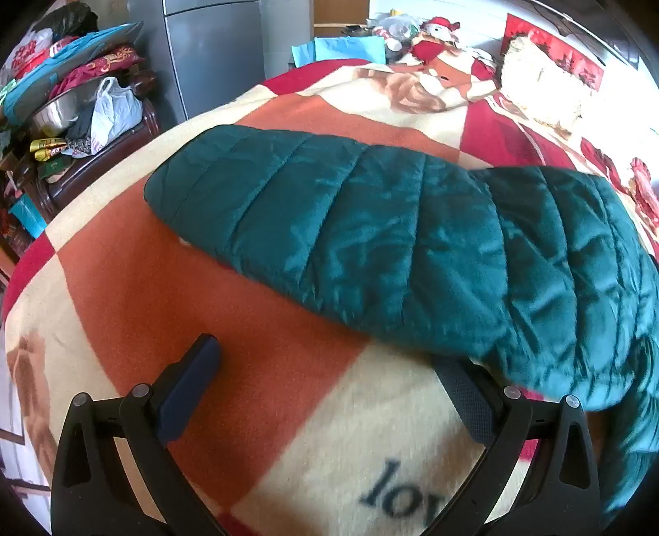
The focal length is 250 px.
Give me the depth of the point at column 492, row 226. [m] 0.113 m
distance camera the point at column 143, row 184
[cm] 18.9 cm
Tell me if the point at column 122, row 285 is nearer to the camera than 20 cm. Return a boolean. True
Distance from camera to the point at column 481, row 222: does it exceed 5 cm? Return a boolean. True
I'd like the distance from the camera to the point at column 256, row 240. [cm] 12.3 cm
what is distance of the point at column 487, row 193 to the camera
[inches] 5.2 in
